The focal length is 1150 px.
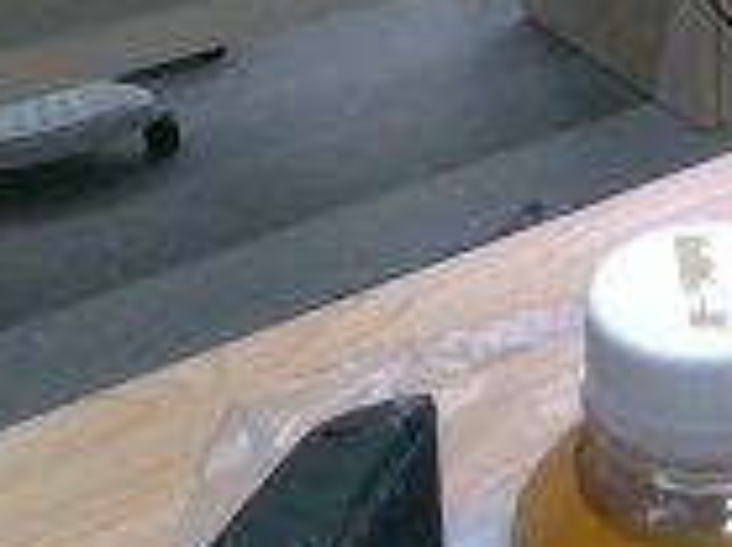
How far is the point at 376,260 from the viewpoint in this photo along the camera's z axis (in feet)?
5.190

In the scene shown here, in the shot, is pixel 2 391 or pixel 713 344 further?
pixel 2 391

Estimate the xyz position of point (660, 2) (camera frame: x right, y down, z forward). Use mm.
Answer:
(445, -412, 1731)

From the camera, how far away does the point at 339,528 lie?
8.0 centimetres

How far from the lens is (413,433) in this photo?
97 mm

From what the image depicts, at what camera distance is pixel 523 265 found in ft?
1.471

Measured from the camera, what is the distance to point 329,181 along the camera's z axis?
1.775 meters

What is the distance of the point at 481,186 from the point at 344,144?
262mm

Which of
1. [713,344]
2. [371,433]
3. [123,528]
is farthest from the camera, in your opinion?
[123,528]

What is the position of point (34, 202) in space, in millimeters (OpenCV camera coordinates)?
(-465, -95, 1866)

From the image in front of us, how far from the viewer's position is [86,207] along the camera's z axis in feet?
6.008

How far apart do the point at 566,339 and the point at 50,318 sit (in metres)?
1.402

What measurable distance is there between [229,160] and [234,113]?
0.519 ft

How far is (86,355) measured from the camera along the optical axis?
1.526 m

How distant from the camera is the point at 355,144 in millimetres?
1853

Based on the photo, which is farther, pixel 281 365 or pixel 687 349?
pixel 281 365

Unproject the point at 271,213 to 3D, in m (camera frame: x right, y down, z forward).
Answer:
(-0.123, -0.082, 1.727)

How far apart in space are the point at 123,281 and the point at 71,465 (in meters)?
1.267

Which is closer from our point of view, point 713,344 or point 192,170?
point 713,344

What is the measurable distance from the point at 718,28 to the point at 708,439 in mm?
1620

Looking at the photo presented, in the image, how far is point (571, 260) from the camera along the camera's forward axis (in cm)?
44.5

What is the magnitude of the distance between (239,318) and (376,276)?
7.07 inches

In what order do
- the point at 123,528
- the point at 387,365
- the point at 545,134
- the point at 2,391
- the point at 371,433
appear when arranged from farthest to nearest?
the point at 545,134, the point at 2,391, the point at 123,528, the point at 387,365, the point at 371,433
